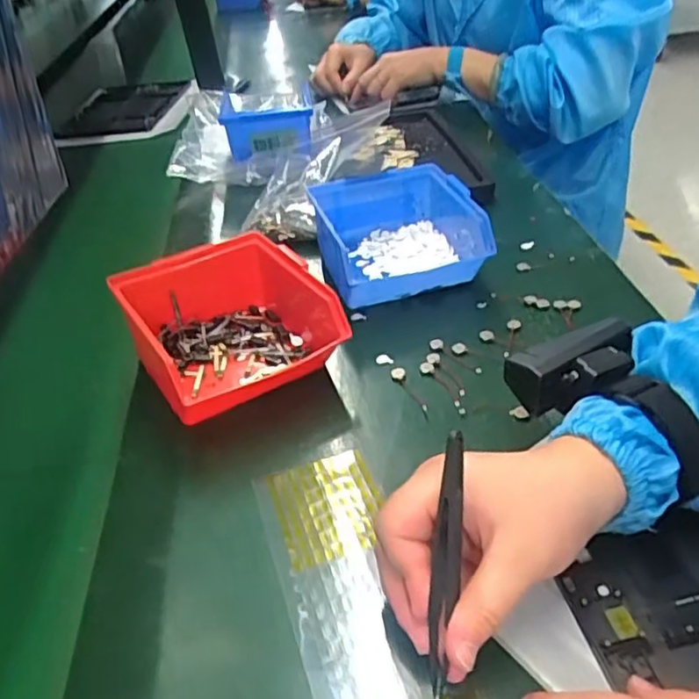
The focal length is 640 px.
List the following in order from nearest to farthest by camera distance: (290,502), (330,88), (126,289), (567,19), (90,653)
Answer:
(90,653), (290,502), (126,289), (567,19), (330,88)

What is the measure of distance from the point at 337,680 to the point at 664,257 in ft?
5.684

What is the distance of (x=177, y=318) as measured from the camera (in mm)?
480

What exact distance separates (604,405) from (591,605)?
3.75 inches

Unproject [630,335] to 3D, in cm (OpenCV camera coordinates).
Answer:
(15.7, -0.8, 35.4)

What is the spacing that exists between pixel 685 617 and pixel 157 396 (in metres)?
0.339

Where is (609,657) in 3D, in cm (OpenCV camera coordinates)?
(11.5, 13.6, 28.0)

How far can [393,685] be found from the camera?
0.281 metres

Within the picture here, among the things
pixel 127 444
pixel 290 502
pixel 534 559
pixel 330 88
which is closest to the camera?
pixel 534 559

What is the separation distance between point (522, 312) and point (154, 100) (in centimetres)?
77.6

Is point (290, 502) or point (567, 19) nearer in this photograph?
point (290, 502)

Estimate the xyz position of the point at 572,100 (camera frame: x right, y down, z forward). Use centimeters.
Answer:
(25.7, -28.7, 73.2)

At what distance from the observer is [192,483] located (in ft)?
1.249

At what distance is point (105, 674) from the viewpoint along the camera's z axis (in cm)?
29.6

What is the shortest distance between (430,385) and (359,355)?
0.059m

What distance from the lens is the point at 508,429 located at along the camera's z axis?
40.0 centimetres

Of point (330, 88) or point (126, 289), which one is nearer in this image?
point (126, 289)

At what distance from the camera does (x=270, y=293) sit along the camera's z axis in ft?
1.661

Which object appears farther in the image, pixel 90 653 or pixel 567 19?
pixel 567 19

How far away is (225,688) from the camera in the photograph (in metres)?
0.286

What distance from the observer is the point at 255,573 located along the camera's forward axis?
0.332m

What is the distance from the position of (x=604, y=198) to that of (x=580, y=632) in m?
0.725

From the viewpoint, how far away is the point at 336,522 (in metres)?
0.349
